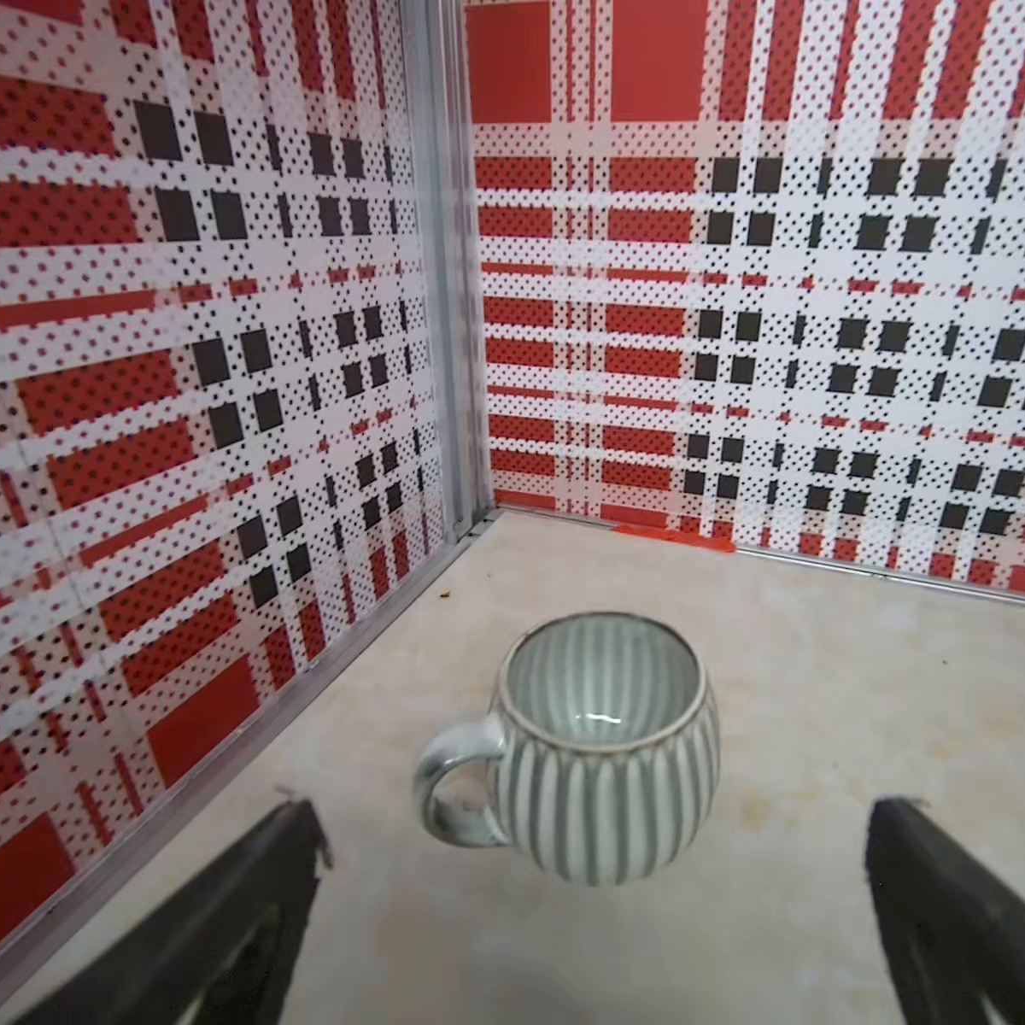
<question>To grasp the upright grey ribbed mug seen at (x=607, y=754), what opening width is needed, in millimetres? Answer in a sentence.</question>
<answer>To fit around the upright grey ribbed mug seen at (x=607, y=754), the fingers should spread 94 millimetres.</answer>
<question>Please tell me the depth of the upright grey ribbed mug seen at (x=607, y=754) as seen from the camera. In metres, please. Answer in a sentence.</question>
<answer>Measured from the camera, the upright grey ribbed mug seen at (x=607, y=754) is 0.203 metres away.</answer>
